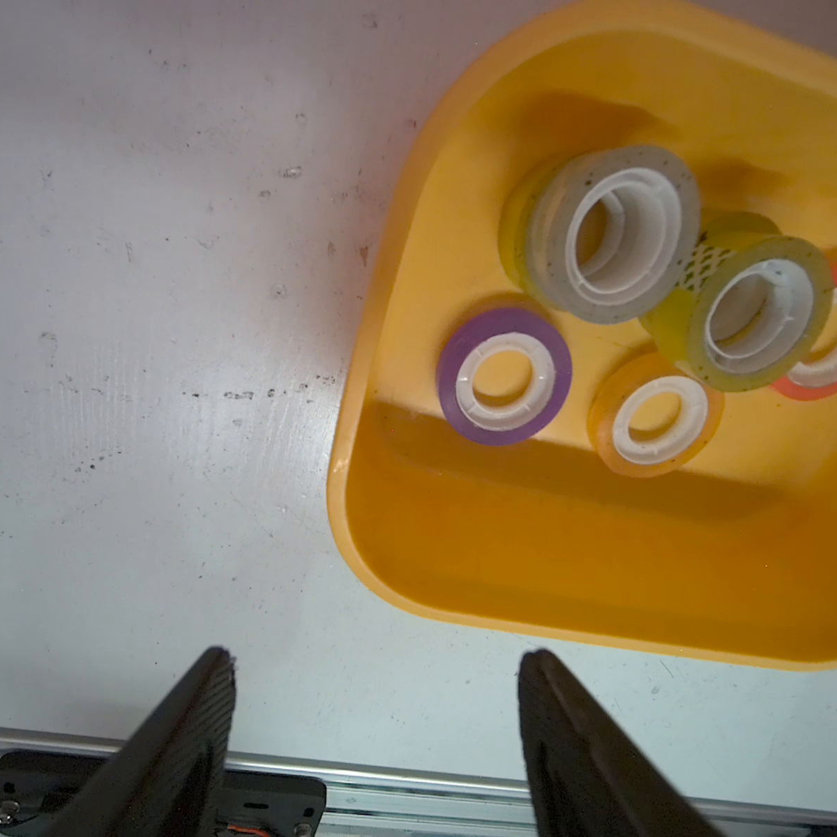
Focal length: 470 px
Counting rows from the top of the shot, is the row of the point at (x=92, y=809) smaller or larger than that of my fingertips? The row number is larger for the point at (x=92, y=809).
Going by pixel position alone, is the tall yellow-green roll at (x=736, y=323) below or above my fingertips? In the camera image, the tall yellow-green roll at (x=736, y=323) is above the fingertips.
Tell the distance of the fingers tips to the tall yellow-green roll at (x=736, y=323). Measured from the fingertips, the tall yellow-green roll at (x=736, y=323) is 16.5 cm away.
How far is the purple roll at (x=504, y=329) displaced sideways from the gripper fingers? For the fingers to line up with the purple roll at (x=504, y=329), the hand should shift 5.0 cm right.
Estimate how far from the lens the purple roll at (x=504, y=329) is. The purple roll at (x=504, y=329) has a depth from the camera of 17.7 cm.
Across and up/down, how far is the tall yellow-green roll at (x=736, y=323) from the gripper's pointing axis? In the gripper frame, pointing the fingers straight at the tall yellow-green roll at (x=736, y=323) calls for a shift of 12.8 cm right and 4.0 cm up.
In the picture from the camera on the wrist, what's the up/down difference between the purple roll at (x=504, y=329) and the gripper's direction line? For the arm to point straight at the purple roll at (x=504, y=329), its up/down shift in the gripper's own frame is 3.5 cm up.
